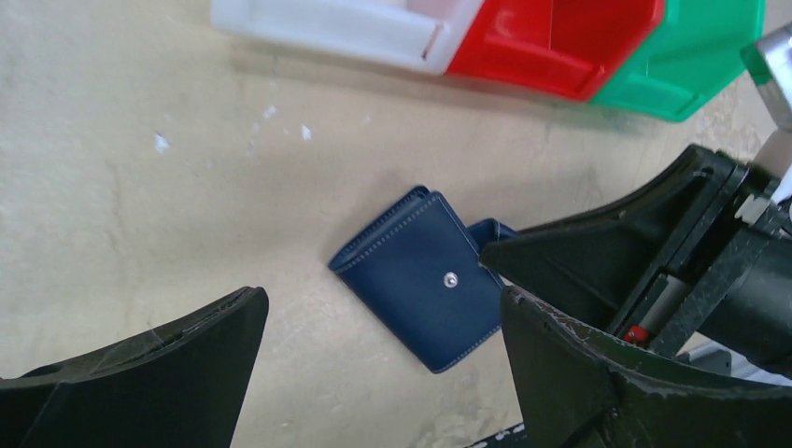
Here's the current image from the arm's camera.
Measured directly from the gripper's fingertips, is the green bin located at <683, 65> more than 60 centimeters away? (Y/N)
N.

Will the fingertips go beyond the red bin located at <568, 61> if the gripper is pushed forward 10 centimeters? (Y/N)
N.

is the red bin located at <568, 61> on the right of the claw? (Y/N)
Y.

